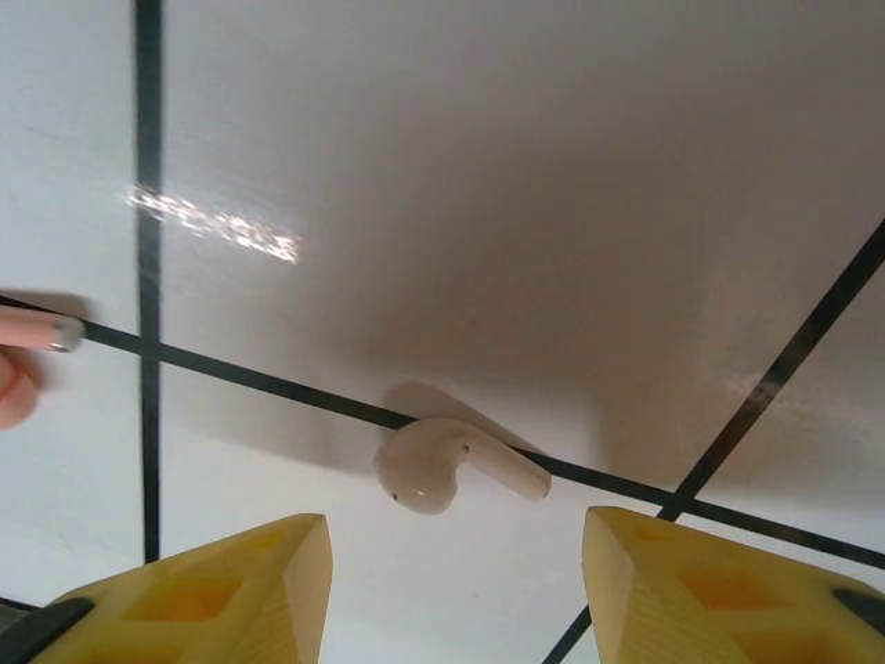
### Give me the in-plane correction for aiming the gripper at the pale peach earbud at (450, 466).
0.0 inches left and 0.4 inches up in the tool frame.

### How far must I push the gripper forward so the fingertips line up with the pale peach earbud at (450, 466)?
Approximately 0.2 inches.

